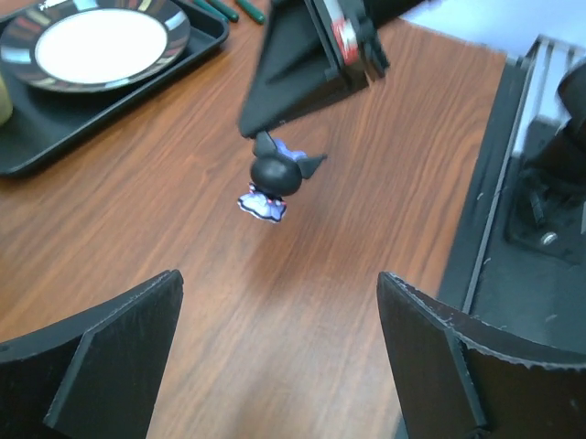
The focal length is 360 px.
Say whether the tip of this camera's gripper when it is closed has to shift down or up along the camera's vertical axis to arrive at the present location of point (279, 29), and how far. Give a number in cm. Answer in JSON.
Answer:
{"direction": "up", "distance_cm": 14.4}

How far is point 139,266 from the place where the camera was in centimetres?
31.4

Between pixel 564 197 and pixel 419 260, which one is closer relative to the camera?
pixel 419 260

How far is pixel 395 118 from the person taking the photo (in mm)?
436

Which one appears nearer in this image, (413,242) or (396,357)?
(396,357)

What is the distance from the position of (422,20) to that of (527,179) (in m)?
0.342

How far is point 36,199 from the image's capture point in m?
0.343

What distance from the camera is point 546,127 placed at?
432mm

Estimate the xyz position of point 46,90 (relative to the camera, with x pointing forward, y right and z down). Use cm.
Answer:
(38.5, -27.6, -14.4)

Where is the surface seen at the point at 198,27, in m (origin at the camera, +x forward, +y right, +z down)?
(0.501, -0.142, -0.276)

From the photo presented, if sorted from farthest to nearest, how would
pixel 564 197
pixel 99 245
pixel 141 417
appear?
pixel 564 197 → pixel 99 245 → pixel 141 417

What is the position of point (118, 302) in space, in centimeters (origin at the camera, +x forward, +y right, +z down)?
(10.6, -5.4, 2.4)

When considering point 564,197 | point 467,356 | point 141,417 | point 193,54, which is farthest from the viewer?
point 193,54

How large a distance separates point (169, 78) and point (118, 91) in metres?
0.061

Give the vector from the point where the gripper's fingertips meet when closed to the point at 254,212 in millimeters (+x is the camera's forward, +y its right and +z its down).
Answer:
(97, -23, -31)

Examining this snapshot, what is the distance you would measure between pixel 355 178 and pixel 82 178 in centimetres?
28.1

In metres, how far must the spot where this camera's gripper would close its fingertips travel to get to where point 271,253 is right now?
0.182

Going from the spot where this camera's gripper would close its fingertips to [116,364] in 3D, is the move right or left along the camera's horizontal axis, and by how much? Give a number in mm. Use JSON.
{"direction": "left", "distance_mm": 40}

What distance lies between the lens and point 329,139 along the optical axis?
41.0cm

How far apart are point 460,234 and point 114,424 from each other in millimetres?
337

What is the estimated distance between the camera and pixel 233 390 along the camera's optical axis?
268mm

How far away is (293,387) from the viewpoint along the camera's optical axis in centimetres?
27.1

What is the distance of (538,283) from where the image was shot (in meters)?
0.325

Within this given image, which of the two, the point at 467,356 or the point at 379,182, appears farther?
the point at 379,182

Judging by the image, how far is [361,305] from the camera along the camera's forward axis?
1.015 ft

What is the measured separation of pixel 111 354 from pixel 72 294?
25.2cm

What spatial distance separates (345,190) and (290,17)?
190 mm
